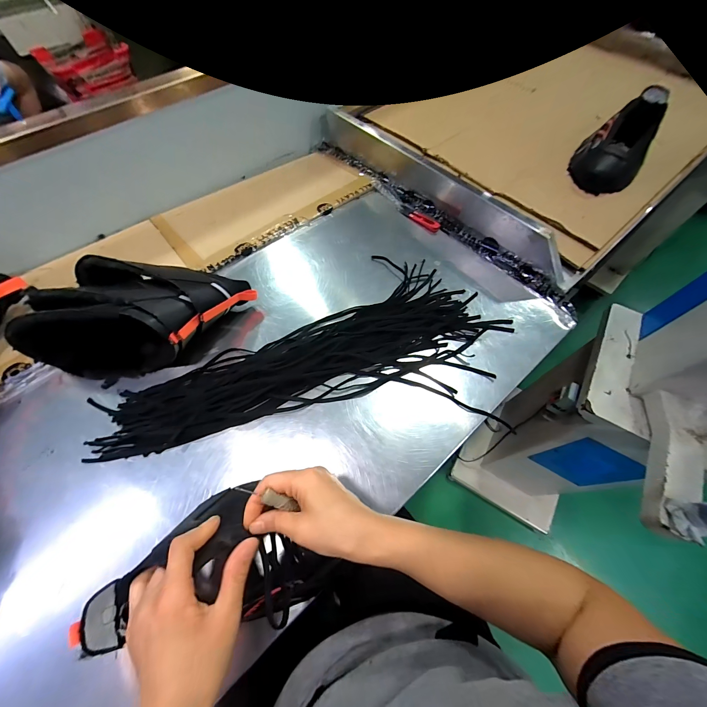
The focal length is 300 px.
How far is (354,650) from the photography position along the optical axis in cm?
35.2

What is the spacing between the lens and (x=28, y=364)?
1.446 feet

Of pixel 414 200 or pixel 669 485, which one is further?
pixel 414 200

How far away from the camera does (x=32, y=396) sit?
1.416 ft

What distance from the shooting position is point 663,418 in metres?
0.504

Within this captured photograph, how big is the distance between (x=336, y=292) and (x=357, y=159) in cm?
38.1

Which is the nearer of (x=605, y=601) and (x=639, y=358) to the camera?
(x=605, y=601)

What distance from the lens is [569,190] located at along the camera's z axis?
0.596 metres

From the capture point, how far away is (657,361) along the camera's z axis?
0.524 metres

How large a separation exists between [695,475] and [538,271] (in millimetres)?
383

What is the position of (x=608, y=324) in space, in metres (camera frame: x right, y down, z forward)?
(0.519, -0.059, 0.615)

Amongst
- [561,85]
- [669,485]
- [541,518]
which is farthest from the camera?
[541,518]

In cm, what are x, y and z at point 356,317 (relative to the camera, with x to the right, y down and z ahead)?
(0.6, -5.8, 48.7)

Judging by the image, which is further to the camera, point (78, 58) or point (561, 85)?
point (78, 58)

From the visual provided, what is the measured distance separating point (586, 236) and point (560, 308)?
147mm

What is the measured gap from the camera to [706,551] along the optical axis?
2.093ft

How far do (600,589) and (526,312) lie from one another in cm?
37.9

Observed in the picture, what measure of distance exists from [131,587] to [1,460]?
0.963 ft

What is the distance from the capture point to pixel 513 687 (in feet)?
0.712

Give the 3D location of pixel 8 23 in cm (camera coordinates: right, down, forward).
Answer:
(-150.2, -143.6, 131.4)

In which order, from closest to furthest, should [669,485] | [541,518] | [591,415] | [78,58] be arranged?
[669,485]
[591,415]
[541,518]
[78,58]

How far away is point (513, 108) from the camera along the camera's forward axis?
0.834 m

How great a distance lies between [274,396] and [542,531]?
3.454 ft
